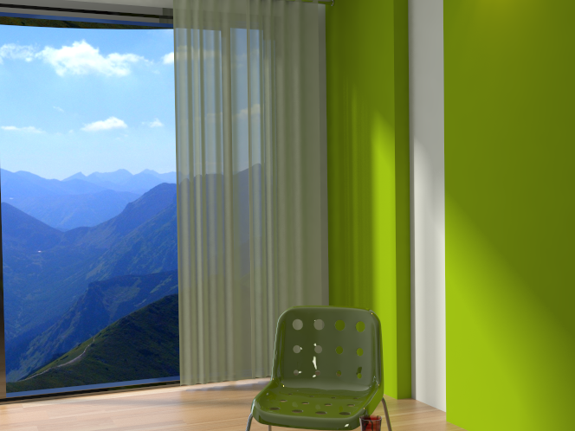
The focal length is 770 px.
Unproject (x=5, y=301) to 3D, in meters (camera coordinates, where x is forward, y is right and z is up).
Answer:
(10.43, -3.90, -1.19)

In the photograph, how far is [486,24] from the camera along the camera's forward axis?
12.7ft

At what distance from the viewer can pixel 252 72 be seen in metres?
5.12

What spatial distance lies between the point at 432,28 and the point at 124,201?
723cm

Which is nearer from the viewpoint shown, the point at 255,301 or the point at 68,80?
the point at 255,301

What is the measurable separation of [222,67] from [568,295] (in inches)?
105

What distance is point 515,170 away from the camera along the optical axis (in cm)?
369

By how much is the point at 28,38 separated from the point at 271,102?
6627 mm

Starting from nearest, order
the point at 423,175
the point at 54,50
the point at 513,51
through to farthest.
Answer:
the point at 513,51 → the point at 423,175 → the point at 54,50

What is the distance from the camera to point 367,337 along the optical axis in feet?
10.6

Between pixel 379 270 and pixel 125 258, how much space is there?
6.73 metres

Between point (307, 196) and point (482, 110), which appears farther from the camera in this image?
point (307, 196)

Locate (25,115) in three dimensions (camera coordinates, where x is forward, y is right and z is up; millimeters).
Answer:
(10497, -3634, 1388)

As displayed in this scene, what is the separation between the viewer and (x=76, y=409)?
4462 mm

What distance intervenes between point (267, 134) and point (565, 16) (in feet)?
7.35

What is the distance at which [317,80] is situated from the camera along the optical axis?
5260mm

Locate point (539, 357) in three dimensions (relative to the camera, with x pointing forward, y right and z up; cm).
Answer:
(356, 115, -65)

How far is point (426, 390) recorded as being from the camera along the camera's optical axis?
4579 millimetres

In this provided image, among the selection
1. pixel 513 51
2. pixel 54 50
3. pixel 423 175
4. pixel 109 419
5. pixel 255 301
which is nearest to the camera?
pixel 513 51

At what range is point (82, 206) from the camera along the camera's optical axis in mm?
10762

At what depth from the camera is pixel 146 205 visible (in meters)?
10.9

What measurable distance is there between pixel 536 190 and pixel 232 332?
2.28 meters

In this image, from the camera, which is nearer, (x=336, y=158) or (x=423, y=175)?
(x=423, y=175)
